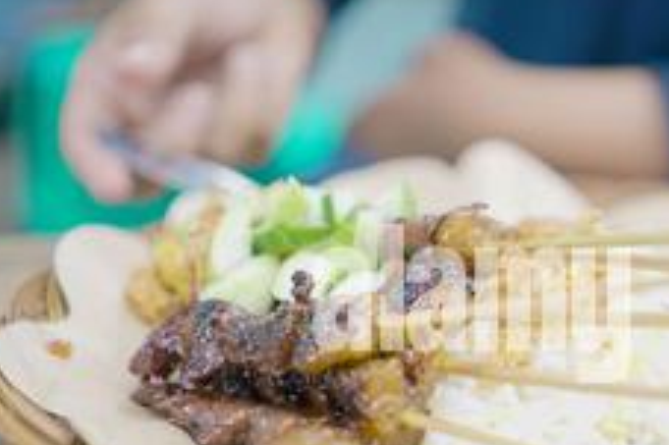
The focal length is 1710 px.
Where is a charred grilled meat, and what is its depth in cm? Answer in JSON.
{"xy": [281, 390], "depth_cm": 43.9}
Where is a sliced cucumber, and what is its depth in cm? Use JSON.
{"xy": [246, 284], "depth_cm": 47.4}
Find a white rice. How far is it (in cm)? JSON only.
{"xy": [611, 422], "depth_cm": 43.6}
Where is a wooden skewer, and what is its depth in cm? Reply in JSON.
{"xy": [655, 393], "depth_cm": 39.3}
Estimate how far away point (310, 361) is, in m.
0.429
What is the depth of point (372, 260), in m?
0.482
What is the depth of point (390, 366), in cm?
42.4
